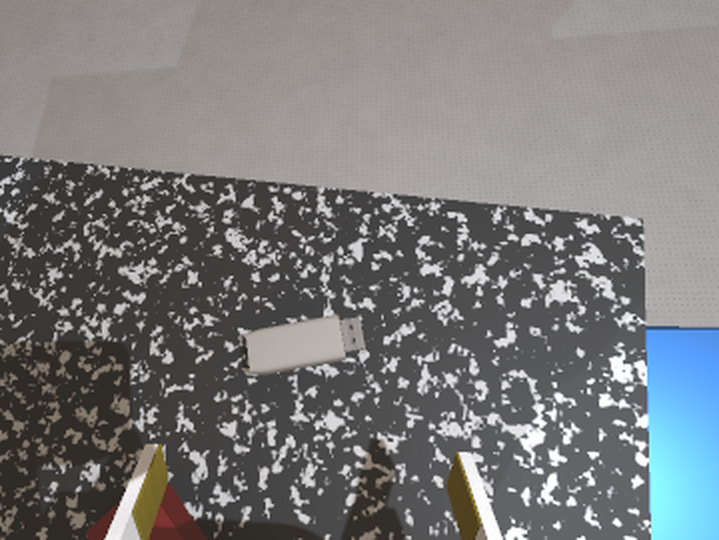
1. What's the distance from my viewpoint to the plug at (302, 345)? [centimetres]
Its depth is about 18.2 centimetres.
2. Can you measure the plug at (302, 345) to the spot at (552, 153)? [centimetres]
Approximately 92.0 centimetres.
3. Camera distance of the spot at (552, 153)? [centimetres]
About 96.2 centimetres.
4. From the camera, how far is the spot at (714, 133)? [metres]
0.969 metres from the camera.
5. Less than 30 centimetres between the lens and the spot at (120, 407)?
yes
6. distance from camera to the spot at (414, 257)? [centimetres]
Roughly 20.9 centimetres.
